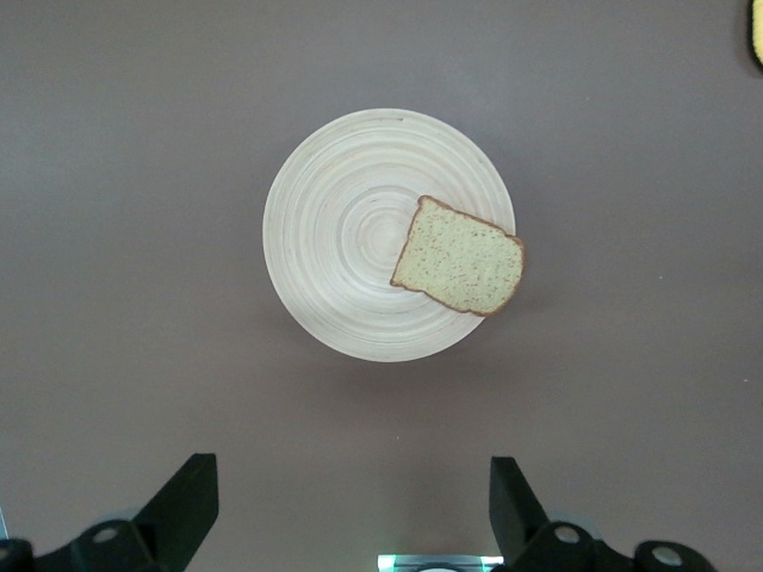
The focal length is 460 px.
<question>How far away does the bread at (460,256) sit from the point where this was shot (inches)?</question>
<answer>Approximately 21.1 in.</answer>
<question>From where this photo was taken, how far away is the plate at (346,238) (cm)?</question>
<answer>Approximately 57.6 cm.</answer>
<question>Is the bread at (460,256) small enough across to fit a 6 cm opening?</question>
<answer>No.</answer>
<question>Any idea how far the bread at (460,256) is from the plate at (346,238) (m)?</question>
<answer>Approximately 0.144 m.</answer>
